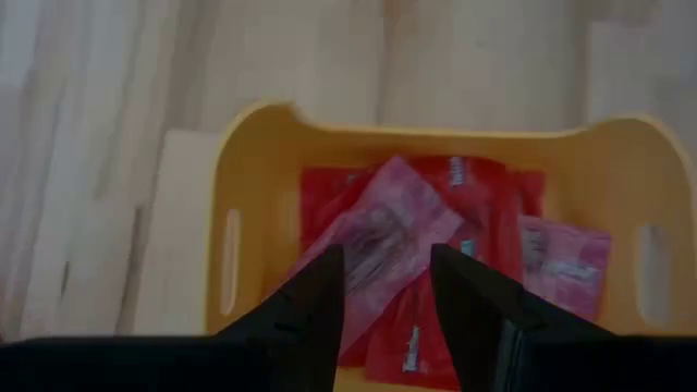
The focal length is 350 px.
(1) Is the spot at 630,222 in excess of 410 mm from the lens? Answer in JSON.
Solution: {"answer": false}
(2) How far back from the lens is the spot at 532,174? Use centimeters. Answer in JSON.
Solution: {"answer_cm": 21.6}
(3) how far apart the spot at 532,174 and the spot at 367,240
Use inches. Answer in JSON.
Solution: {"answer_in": 4.4}
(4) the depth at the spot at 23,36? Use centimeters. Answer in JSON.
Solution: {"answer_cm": 23.1}
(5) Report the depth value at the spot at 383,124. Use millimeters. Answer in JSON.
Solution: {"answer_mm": 229}
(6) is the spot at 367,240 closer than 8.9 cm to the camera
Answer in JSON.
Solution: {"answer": false}
